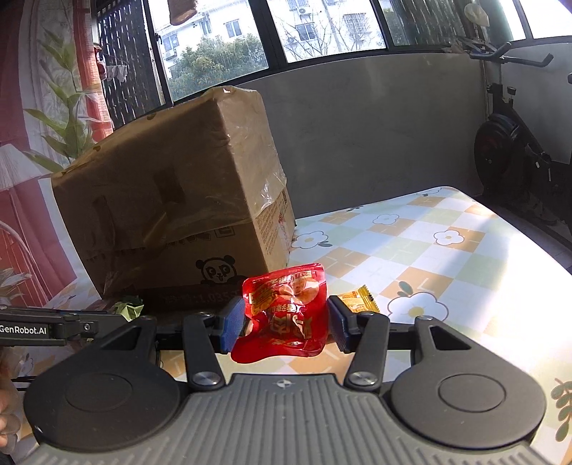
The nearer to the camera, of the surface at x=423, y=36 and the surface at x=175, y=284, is the surface at x=175, y=284.
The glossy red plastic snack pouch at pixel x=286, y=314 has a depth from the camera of 5.1 inches.
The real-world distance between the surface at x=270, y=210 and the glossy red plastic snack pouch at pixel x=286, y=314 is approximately 7.7 inches.
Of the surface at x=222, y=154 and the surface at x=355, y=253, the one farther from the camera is the surface at x=355, y=253.
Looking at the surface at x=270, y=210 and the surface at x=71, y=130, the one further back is the surface at x=71, y=130.
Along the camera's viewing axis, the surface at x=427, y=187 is 58.9 inches out.
